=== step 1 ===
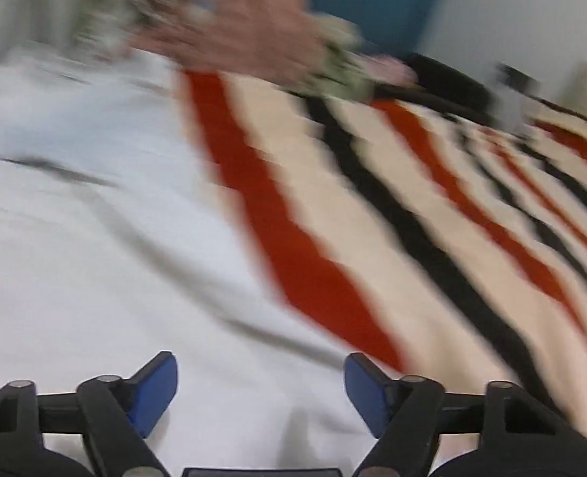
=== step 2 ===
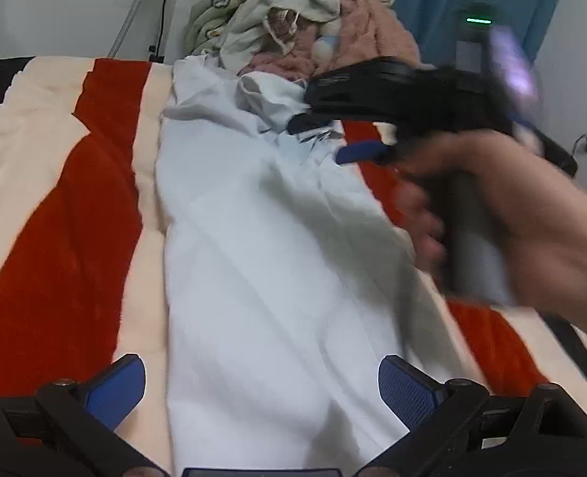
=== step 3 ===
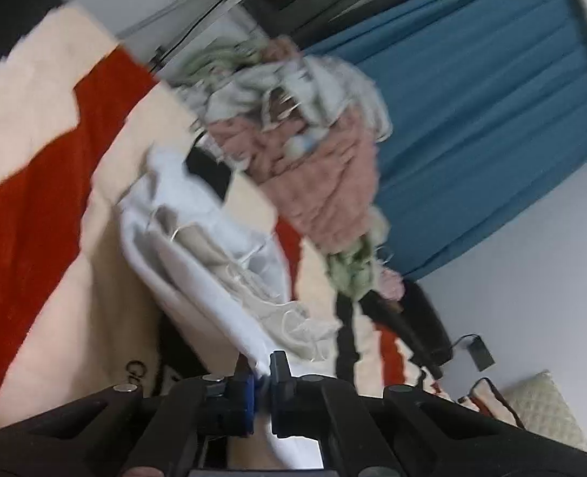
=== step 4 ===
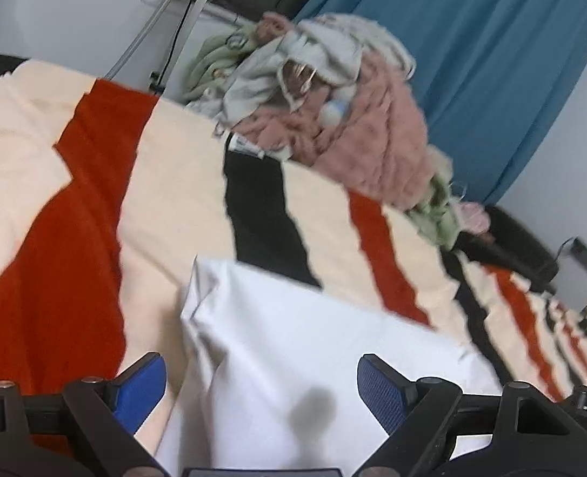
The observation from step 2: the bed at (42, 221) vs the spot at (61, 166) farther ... The spot at (61, 166)
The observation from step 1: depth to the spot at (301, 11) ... 1.202 m
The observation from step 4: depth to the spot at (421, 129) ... 1.284 m
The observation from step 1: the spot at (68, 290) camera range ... 0.219 m
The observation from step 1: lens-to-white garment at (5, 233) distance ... 0.231 m
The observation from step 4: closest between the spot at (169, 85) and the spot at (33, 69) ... The spot at (33, 69)
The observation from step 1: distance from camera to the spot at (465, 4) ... 1.679 m
